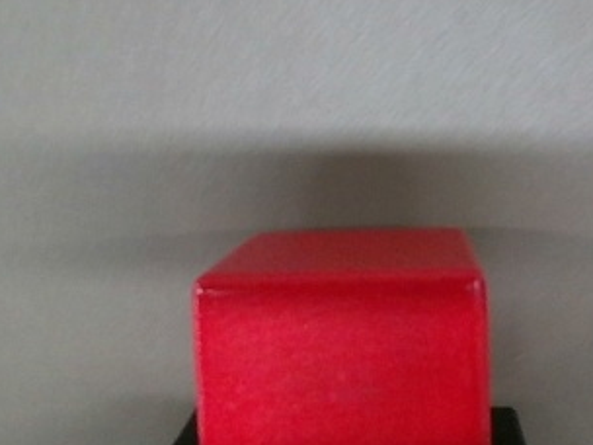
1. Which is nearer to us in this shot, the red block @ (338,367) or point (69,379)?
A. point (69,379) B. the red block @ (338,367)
B. the red block @ (338,367)
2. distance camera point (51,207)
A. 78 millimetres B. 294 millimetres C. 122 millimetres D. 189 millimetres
D. 189 millimetres
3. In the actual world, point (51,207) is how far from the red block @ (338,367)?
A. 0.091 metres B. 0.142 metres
A. 0.091 metres
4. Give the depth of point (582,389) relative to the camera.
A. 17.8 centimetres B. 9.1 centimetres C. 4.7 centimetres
A. 17.8 centimetres
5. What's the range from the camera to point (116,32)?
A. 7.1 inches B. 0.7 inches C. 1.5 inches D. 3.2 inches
A. 7.1 inches
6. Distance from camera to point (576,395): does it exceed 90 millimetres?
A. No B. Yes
B. Yes
